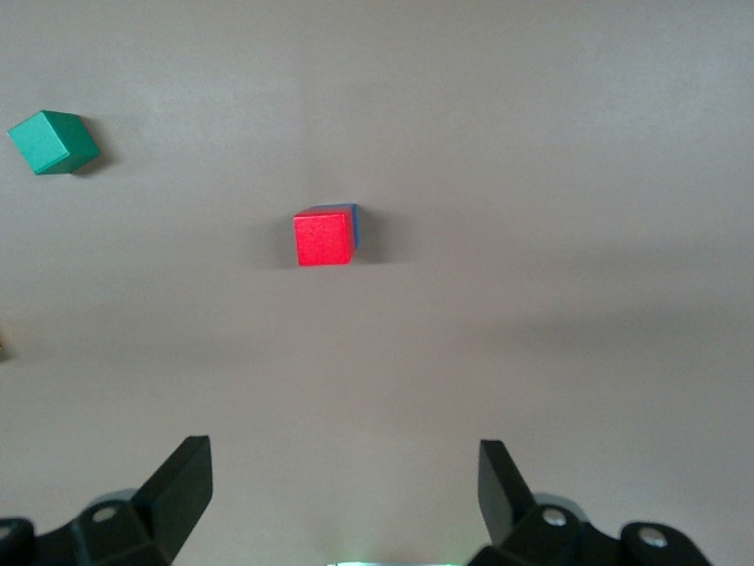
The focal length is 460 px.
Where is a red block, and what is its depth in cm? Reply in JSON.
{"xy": [323, 237], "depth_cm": 42.7}
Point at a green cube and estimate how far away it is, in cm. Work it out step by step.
Pixel: (52, 142)
Endpoints: (35, 113), (72, 171)
Apparent size = √((72 - 35)² + (171 - 113)²) = 69 px
True size ≈ 6.8 cm
Depth = focal length · true size / apparent size = 460 · 6.8 / 69 = 45.3 cm
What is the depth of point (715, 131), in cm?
47.1
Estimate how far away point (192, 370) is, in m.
0.581
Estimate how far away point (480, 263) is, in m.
0.523
